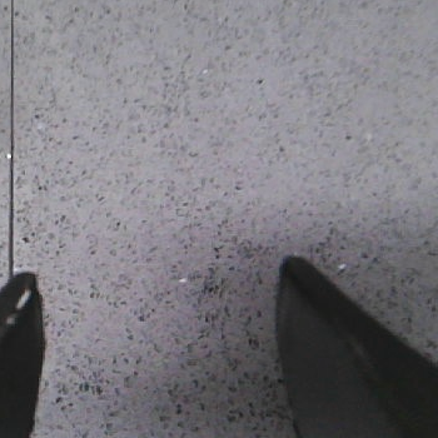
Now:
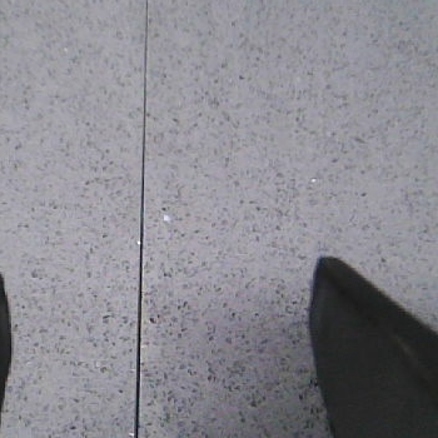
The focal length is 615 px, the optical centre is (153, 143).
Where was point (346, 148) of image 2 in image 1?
[240, 33]
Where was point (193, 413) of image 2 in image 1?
[73, 337]
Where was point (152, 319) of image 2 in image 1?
[24, 240]
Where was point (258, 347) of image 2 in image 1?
[145, 257]
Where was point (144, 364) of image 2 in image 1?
hidden
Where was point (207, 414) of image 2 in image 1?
[88, 337]
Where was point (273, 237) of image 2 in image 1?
[161, 136]
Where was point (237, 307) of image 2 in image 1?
[121, 216]
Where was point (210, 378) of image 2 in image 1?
[92, 297]
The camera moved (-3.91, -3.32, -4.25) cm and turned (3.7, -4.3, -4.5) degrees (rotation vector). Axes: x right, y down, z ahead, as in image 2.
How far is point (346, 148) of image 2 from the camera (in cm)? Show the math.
Same point in image 1: (240, 33)
Lens distortion: small
Corrected for the turn = (240, 33) rotated by (-3.7, 4.3, 4.5) degrees = (294, 81)
Disparity in y = 81 - 148 = -67 px
Pixels from centre = 81 - 143 = -62 px
Depth = (focal length * move down - pixels from centre * move ahead) / disparity = (615 * (-3.32) - (-62) * (-4.25)) / (-67) = (-2041.8 - 263.5) / (-67) = -2305.3 / (-67) = 34.4 cm
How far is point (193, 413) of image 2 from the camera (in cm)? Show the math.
Same point in image 1: (73, 337)
Lens distortion: small
Corrected for the turn = (73, 337) rotated by (-3.7, 4.3, 4.5) degrees = (102, 375)
Disparity in x = 102 - 193 = -91 px
Pixels from centre = 102 - 153 = -51 px
Depth = (focal length * move right - pixels from centre * move ahead) / disparity = (615 * (-3.91) - (-51) * (-4.25)) / (-91) = (-2404.65 - 216.75) / (-91) = -2621.4 / (-91) = 28.8 cm
